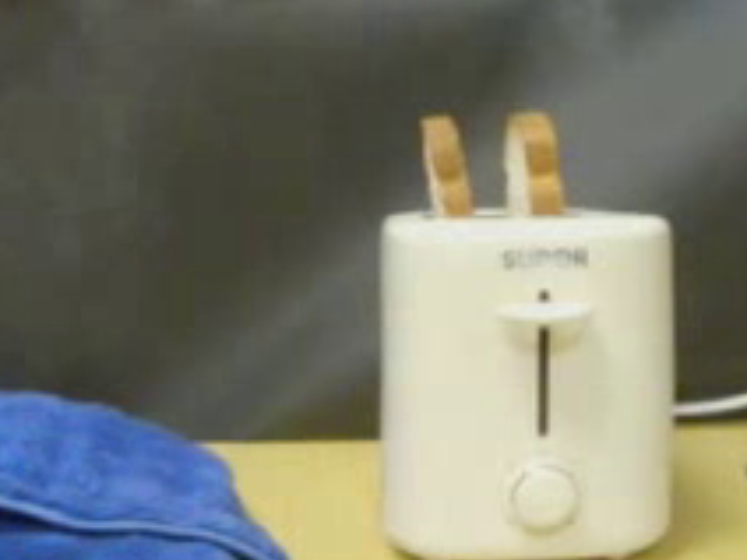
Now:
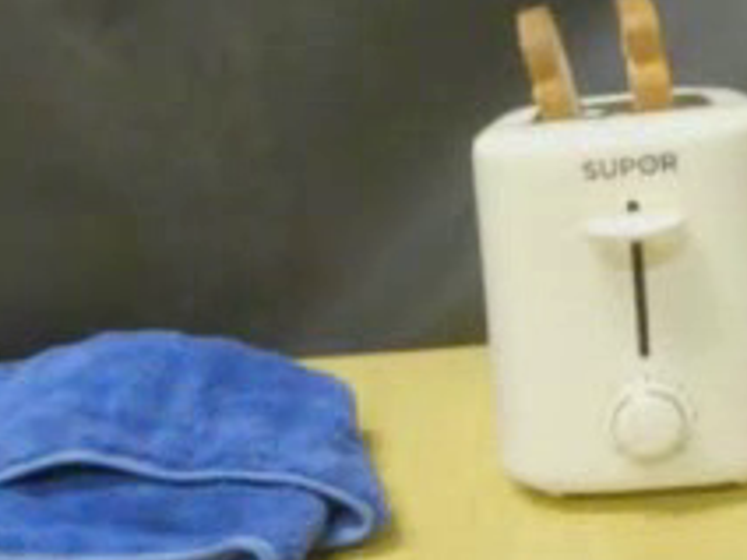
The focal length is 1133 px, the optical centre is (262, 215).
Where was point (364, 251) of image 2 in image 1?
[213, 345]
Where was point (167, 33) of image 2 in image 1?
[44, 109]
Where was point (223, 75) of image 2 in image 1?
[93, 154]
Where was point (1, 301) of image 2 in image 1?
out of view
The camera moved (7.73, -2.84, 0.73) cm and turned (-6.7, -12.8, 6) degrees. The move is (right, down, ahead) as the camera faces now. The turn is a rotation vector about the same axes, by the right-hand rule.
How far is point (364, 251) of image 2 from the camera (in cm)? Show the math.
In image 1: (213, 345)
Lens distortion: too large to triangulate
Depth by eye ≈ 80.6 cm
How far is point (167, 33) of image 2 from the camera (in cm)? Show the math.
In image 1: (44, 109)
Lens distortion: too large to triangulate
Depth by eye ≈ 81.2 cm
